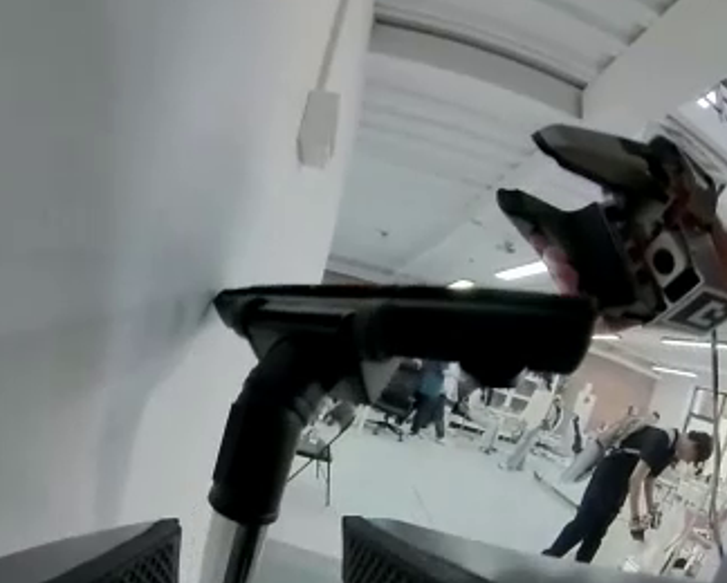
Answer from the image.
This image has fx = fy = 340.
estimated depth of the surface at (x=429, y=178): 316.8 cm
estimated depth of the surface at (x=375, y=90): 220.2 cm
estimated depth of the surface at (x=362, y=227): 475.1 cm
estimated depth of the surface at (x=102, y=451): 12.9 cm
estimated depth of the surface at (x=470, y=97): 205.0 cm
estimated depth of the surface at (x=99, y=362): 12.2 cm
